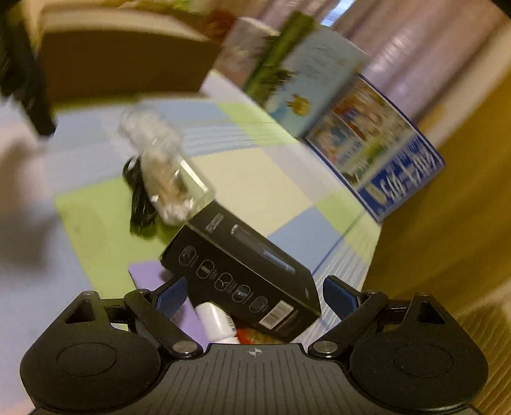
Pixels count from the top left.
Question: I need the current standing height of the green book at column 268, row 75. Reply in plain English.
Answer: I'd say 25.5 cm.

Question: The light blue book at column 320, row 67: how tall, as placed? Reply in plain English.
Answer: I'd say 25.5 cm.

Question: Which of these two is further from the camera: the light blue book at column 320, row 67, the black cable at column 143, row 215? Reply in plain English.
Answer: I'd go with the light blue book.

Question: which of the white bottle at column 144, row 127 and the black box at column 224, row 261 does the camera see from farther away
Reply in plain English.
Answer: The farther one is the white bottle.

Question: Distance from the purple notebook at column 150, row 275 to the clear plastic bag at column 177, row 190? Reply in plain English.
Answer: The distance is about 7.8 cm.

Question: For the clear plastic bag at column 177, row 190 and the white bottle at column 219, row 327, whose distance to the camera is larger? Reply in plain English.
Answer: the clear plastic bag

